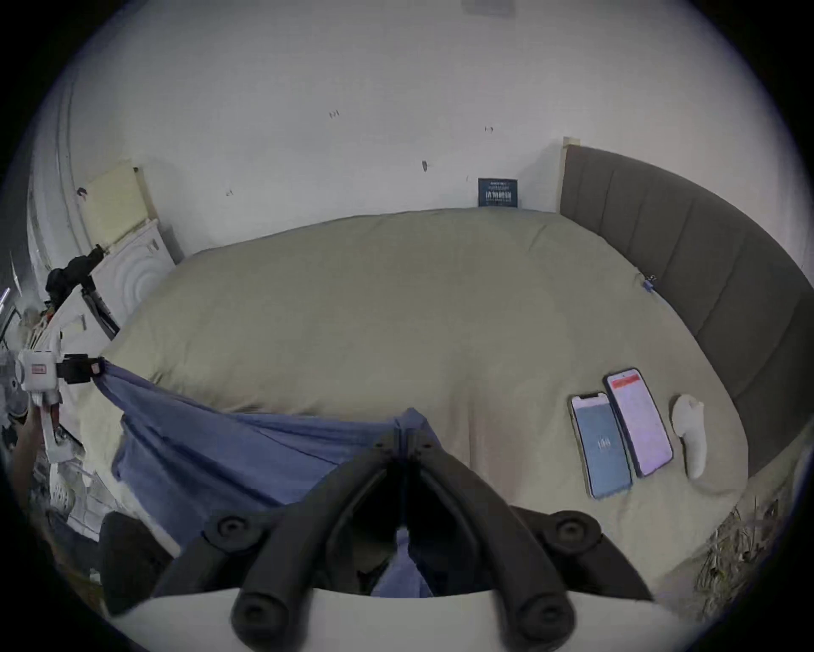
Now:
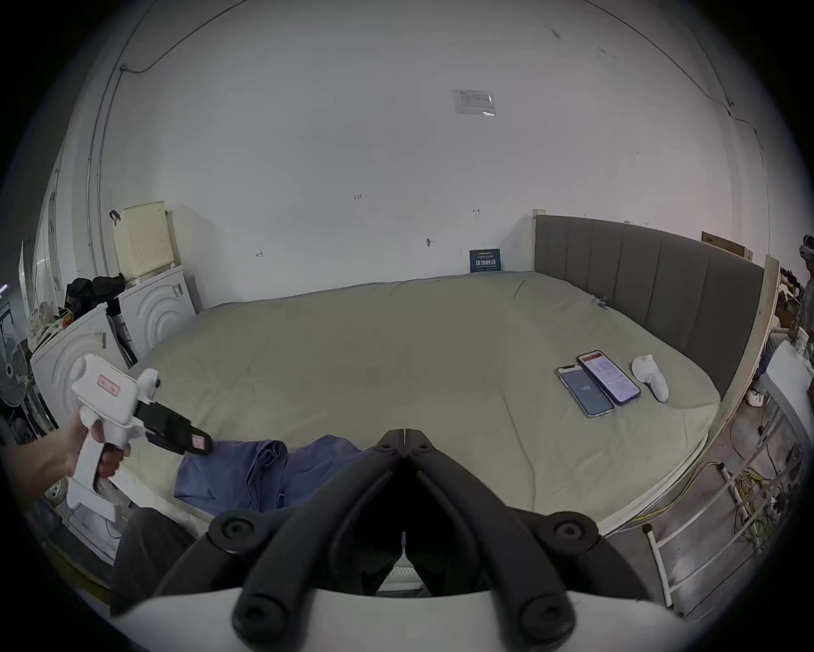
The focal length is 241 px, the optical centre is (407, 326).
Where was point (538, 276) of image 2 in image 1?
[563, 223]
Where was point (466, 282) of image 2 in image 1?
[471, 223]
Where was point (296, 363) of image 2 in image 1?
[231, 344]
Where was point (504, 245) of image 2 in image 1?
[523, 176]
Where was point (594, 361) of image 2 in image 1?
[626, 390]
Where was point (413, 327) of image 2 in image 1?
[379, 289]
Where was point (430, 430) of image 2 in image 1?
hidden
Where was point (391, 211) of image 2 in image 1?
[377, 129]
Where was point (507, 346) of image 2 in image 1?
[506, 340]
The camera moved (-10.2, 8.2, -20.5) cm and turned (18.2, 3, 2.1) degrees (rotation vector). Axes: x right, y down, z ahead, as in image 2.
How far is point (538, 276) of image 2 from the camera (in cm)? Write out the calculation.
Same point in image 1: (563, 223)
Lens distortion: too large to triangulate
Estimated depth ≈ 101.0 cm
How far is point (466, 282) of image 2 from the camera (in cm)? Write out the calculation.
Same point in image 1: (471, 223)
Lens distortion: too large to triangulate
Estimated depth ≈ 105.9 cm
